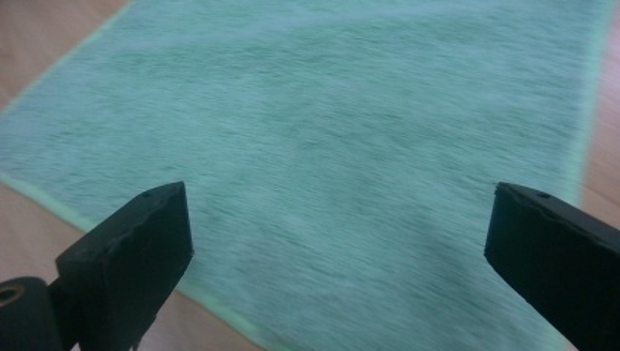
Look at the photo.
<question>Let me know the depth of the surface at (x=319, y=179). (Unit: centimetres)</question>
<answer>13.4 cm</answer>
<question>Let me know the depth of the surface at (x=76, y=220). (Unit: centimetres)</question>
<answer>13.0 cm</answer>
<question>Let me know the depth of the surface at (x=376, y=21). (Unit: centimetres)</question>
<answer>17.5 cm</answer>
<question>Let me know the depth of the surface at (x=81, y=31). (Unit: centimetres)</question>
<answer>18.3 cm</answer>
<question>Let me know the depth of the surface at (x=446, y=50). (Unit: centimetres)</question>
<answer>16.3 cm</answer>
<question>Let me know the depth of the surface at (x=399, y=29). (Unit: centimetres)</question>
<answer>17.2 cm</answer>
